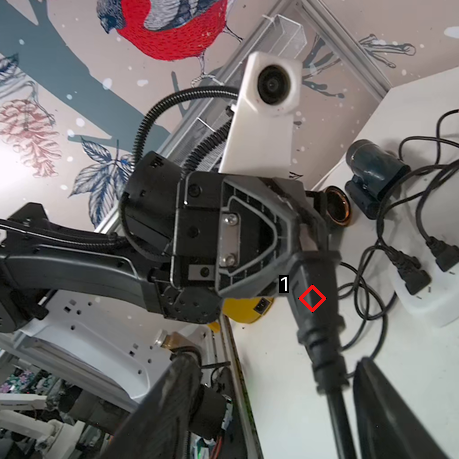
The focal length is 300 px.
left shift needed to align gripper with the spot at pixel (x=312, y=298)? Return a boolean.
False

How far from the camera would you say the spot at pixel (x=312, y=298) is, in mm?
Roughly 98 mm.

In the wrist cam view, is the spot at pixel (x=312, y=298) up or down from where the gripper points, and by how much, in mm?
Up 18 mm.

